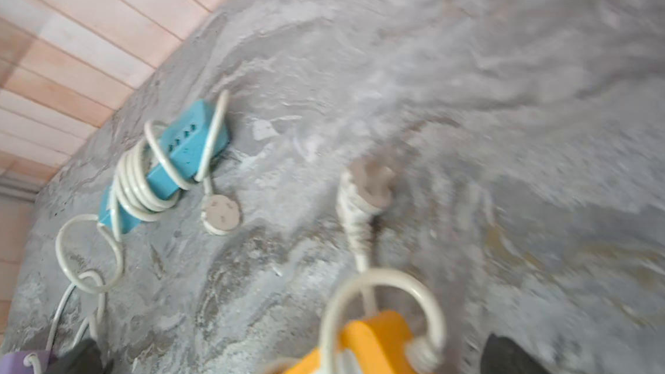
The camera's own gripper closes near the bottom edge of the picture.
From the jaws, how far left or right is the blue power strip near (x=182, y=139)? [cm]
left by 11.6 centimeters
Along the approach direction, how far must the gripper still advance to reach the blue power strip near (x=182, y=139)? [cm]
about 27.9 centimeters
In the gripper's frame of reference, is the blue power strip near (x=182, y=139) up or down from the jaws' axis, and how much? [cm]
down by 8.3 centimeters
